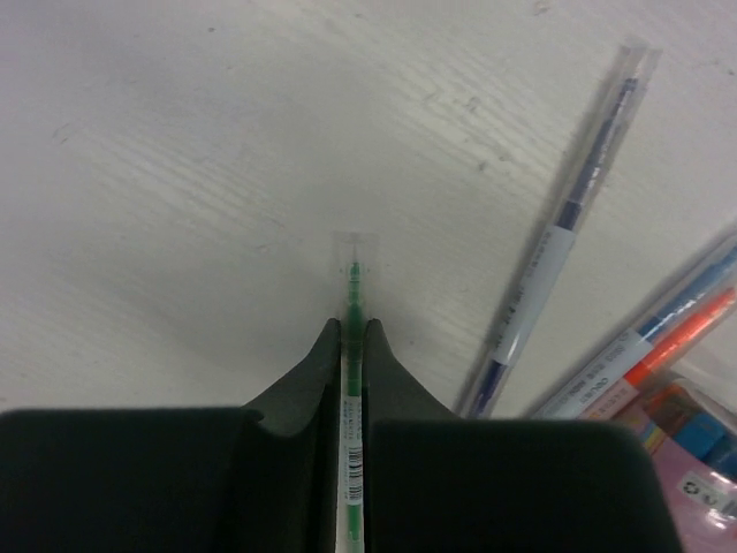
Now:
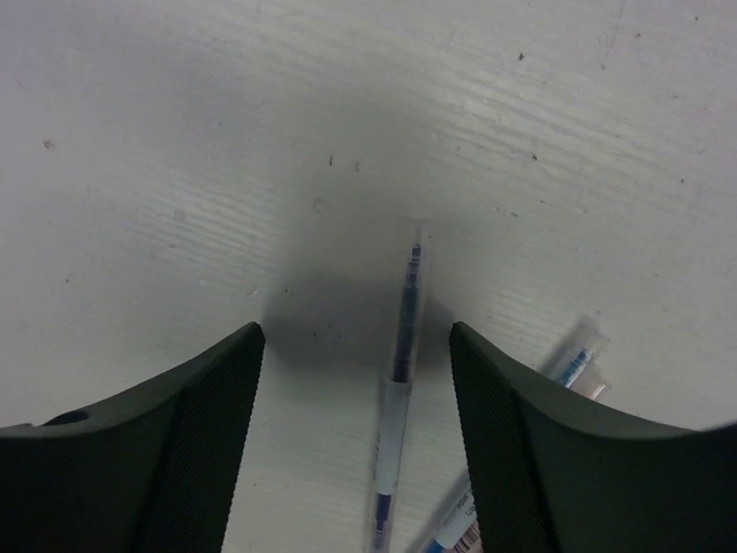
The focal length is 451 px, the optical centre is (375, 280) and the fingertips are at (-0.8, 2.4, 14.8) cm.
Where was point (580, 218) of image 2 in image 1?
out of view
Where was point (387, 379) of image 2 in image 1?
[551, 226]
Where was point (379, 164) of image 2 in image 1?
out of view
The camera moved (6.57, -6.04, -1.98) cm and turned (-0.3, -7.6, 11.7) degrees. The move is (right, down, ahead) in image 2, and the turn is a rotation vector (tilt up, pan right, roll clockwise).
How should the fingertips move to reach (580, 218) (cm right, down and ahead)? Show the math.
Same point in image 1: out of view, so can't triangulate
Depth ≈ 13.8 cm
Right of the camera = (x - centre x) · depth / focal length = (580 - 375) · 13.8 / 451 = 6.3 cm
Down from the camera = (y - centre y) · depth / focal length = (218 - 280) · 13.8 / 451 = -1.9 cm
From the fingertips = (right, down, depth) - fingertips = (6.3, -1.9, 13.8) - (-0.8, 2.4, 14.8) = (7.1, -4.3, -1.0) cm
Between the fingers? no
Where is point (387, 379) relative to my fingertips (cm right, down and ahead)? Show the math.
Same point in image 1: (551, 226)
Lens distortion: small
With the camera's turn undone = (551, 226) rotated by (0.3, 7.6, -11.7) degrees = (608, 177)
Shift in x = 608 - 387 = 221 px
Pixels from centre = 608 - 375 = 233 px
Depth = (focal length · move right - pixels from centre · move ahead) / shift = (451 · 6.57 - 233 · (-1.98)) / 221 = (2963.07 - (-461.34)) / 221 = 3424.41 / 221 = 15.5 cm
Right of the camera = (x - centre x) · depth / focal length = (387 - 375) · 15.5 / 451 = 0.4 cm
Down from the camera = (y - centre y) · depth / focal length = (379 - 280) · 15.5 / 451 = 3.4 cm
From the fingertips = (right, down, depth) - fingertips = (0.4, 3.4, 15.5) - (-0.8, 2.4, 14.8) = (1.2, 1.0, 0.7) cm
Between the fingers? maybe
